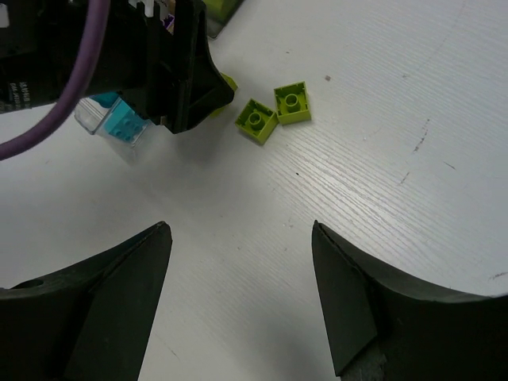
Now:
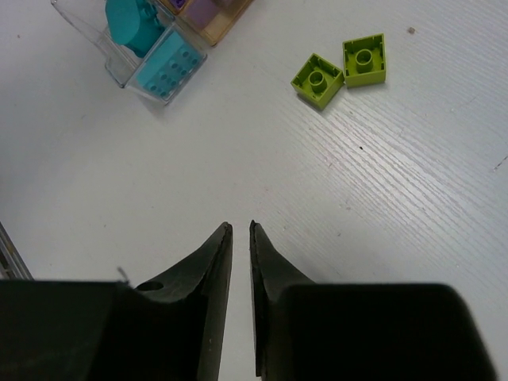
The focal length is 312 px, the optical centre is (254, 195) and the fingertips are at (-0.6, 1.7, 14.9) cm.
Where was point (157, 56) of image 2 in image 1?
[121, 106]
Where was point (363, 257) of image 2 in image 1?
[307, 267]
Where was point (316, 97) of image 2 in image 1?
[256, 134]
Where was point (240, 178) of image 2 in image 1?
[198, 208]
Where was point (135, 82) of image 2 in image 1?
[102, 129]
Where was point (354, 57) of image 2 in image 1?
[284, 100]
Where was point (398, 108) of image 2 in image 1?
[324, 139]
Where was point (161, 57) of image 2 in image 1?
[125, 107]
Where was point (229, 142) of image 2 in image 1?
[187, 177]
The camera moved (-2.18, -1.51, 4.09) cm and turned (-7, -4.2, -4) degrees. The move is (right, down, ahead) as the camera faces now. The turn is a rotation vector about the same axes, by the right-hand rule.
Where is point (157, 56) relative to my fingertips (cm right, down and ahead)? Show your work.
Same point in image 1: (121, 106)
Lens distortion: small
Corrected for the turn = (121, 106) rotated by (7, 4.2, 4) degrees = (150, 58)
Disparity in x = 150 - 157 = -7 px, too small to triangulate
Estimated depth ≈ 30.6 cm
Right of the camera = (x - centre x) · depth / focal length = (157 - 254) · 30.6 / 312 = -9.5 cm
Down from the camera = (y - centre y) · depth / focal length = (56 - 195) · 30.6 / 312 = -13.6 cm
From the fingertips = (right, down, depth) - fingertips = (-9.5, -13.6, 30.6) - (-0.6, 1.7, 14.9) = (-8.9, -15.3, 15.7) cm
If I closed now, would that point be between the fingertips? no
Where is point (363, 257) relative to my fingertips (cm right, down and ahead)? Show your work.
Same point in image 1: (307, 267)
Lens distortion: small
Corrected for the turn = (307, 267) rotated by (7, 4.2, 4) degrees = (326, 233)
Disparity in x = 326 - 363 = -37 px
Pixels from centre = 326 - 254 = 72 px
Depth = (focal length · move right - pixels from centre · move ahead) / disparity = (312 · (-2.18) - 72 · 4.09) / (-37) = (-680.16 - 294.48) / (-37) = -974.64 / (-37) = 26.3 cm
Right of the camera = (x - centre x) · depth / focal length = (363 - 254) · 26.3 / 312 = 9.2 cm
Down from the camera = (y - centre y) · depth / focal length = (257 - 195) · 26.3 / 312 = 5.2 cm
From the fingertips = (right, down, depth) - fingertips = (9.2, 5.2, 26.3) - (-0.6, 1.7, 14.9) = (9.8, 3.5, 11.4) cm
If I closed now, would that point be between the fingertips? no
